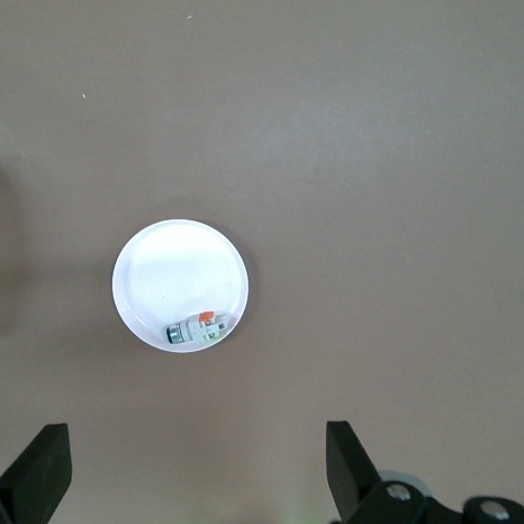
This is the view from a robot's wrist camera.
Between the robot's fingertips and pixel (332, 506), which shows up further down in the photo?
pixel (332, 506)
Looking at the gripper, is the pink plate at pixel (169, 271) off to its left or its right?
left
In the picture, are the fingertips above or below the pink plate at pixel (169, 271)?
below
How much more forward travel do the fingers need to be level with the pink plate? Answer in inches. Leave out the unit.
17
